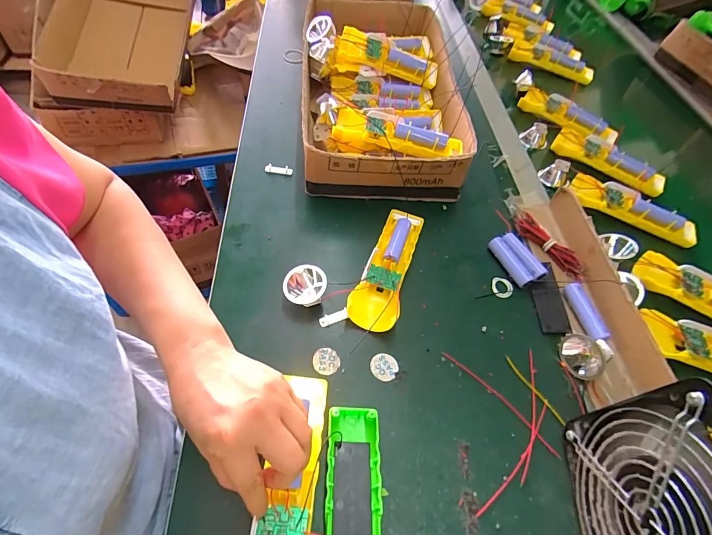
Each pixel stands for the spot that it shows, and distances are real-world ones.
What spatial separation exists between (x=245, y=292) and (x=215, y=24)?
86.4cm

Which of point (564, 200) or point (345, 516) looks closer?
point (345, 516)

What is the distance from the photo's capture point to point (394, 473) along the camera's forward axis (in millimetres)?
309

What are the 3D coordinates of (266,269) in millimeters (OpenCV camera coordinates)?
(-102, 2, 413)

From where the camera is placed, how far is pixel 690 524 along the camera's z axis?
8.79 inches

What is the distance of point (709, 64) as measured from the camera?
2.441ft

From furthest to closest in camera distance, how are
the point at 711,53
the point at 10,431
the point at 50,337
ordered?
the point at 711,53
the point at 50,337
the point at 10,431

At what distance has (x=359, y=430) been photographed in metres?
0.323

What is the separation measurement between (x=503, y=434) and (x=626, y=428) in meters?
0.097

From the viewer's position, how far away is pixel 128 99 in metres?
0.644

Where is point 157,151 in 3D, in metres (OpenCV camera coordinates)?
(-0.417, -0.242, 0.756)

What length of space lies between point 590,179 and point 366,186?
0.325 m

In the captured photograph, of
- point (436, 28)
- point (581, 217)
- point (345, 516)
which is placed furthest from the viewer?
point (436, 28)

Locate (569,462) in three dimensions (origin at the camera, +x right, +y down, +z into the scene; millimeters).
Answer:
(186, 171, 332)

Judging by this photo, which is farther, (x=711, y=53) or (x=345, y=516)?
(x=711, y=53)

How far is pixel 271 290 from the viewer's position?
39.5cm

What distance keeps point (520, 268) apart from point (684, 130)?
0.801m

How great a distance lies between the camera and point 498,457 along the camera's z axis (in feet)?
1.077

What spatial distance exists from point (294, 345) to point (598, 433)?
0.860ft

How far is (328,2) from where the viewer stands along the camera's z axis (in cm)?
65.0

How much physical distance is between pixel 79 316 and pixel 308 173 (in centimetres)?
30.9

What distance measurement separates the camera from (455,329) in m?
0.395

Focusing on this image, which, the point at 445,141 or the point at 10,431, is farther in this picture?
the point at 445,141
